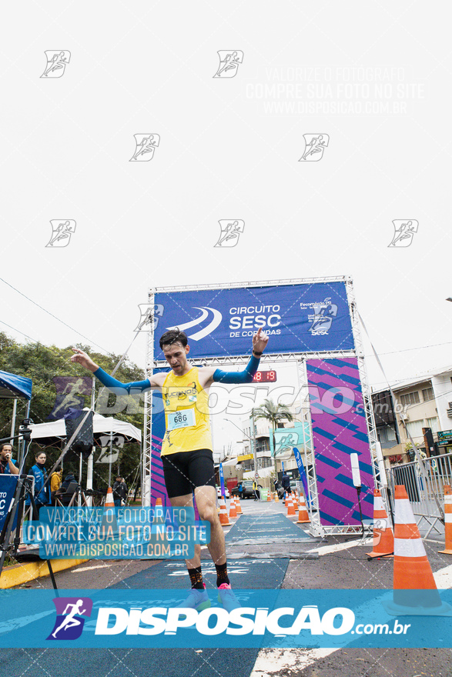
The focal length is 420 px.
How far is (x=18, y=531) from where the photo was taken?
5254mm

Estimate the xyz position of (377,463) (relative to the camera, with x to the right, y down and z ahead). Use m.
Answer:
(3.39, 2.79, 9.30)

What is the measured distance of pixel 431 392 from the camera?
36.6 m

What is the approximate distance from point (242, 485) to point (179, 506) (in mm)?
37443

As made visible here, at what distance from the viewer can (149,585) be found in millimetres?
4090

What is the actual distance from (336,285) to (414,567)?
8021 millimetres

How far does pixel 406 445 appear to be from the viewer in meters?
39.8

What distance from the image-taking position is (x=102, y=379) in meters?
3.28

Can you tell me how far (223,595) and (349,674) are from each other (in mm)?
1044

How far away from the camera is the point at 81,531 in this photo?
25.6 feet

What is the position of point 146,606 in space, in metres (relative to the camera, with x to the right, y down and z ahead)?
(-0.59, 2.00, 3.11)

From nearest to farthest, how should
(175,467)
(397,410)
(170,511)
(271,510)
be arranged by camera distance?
(175,467) < (397,410) < (170,511) < (271,510)

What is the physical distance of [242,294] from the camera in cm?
1074

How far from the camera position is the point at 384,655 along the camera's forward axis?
6.97 ft

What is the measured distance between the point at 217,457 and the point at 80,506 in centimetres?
3184

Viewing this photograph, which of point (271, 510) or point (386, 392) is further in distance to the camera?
point (386, 392)

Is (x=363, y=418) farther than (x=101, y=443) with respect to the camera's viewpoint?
No

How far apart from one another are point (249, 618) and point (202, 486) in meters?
0.87

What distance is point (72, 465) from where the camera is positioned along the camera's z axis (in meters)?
20.1

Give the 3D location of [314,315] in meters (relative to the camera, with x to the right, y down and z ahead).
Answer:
(2.18, -0.56, 10.27)

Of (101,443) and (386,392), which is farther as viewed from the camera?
(386,392)

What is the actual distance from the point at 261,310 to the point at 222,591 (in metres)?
8.20

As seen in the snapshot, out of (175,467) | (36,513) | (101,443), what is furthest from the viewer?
(101,443)
